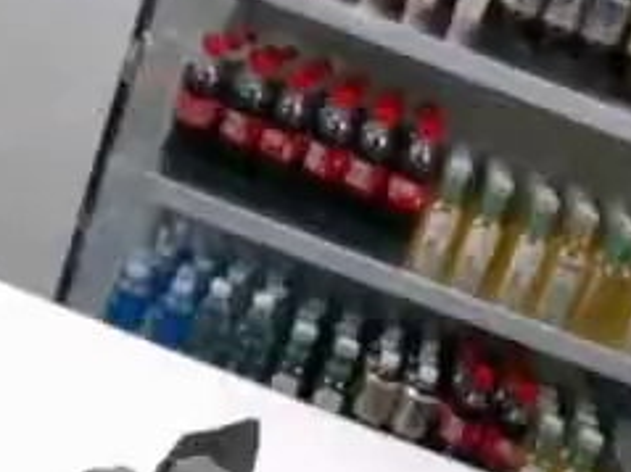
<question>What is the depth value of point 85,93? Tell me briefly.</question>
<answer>Approximately 2.07m.</answer>
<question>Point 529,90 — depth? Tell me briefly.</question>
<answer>Looks like 1.31m.</answer>
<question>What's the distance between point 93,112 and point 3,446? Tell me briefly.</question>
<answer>Just about 1.68m.</answer>
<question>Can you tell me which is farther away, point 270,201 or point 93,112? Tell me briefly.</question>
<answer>Point 93,112 is further away.</answer>
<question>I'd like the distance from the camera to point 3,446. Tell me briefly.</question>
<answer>That's 0.48m.</answer>
